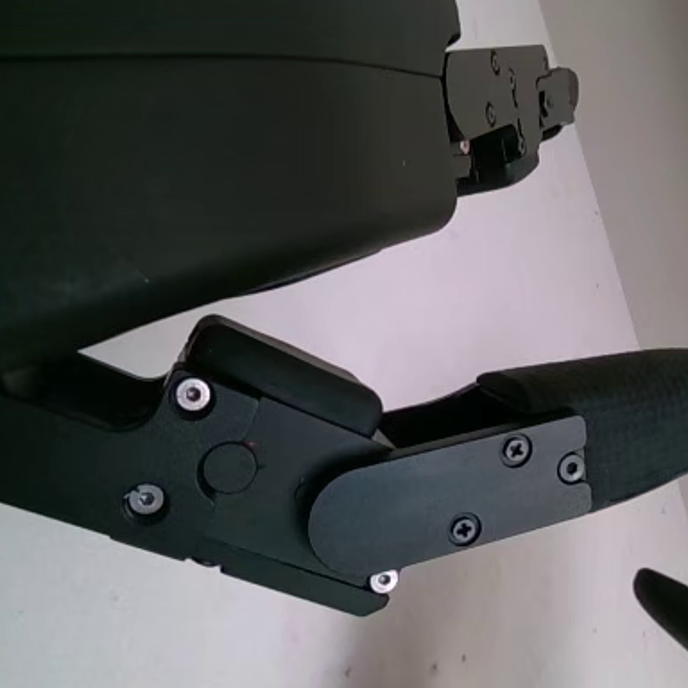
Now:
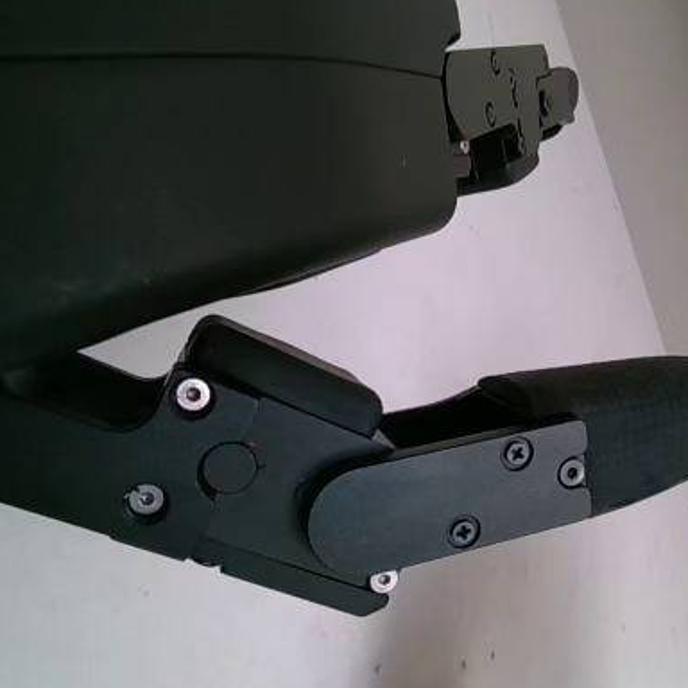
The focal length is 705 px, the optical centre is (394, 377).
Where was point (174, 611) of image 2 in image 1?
[146, 615]
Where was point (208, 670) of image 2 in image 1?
[179, 675]
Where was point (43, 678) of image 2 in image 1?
[12, 683]
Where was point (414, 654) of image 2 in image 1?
[386, 658]
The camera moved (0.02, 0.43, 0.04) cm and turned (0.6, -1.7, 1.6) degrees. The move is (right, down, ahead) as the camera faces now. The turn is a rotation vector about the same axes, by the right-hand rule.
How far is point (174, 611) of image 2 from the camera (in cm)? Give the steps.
Match in image 1: (146, 615)
Lens distortion: small
With the camera's turn undone = (146, 615) rotated by (-0.6, 1.7, -1.6) degrees = (175, 627)
Disparity in y = 627 - 611 = 16 px
Pixels from centre = 627 - 377 = 250 px
Depth = (focal length × move down - pixels from centre × move ahead) / disparity = (705 × 0.43 - 250 × 0.04) / 16 = (303.15 - 10) / 16 = 293.15 / 16 = 18.3 cm
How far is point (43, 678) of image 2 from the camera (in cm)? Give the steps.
Match in image 1: (12, 683)
Lens distortion: small
With the camera's turn undone = (12, 683) rotated by (-0.6, 1.7, -1.6) degrees = (46, 697)
Disparity in y = 697 - 678 = 19 px
Pixels from centre = 697 - 377 = 320 px
Depth = (focal length × move down - pixels from centre × move ahead) / disparity = (705 × 0.43 - 320 × 0.04) / 19 = (303.15 - 12.8) / 19 = 290.35 / 19 = 15.3 cm
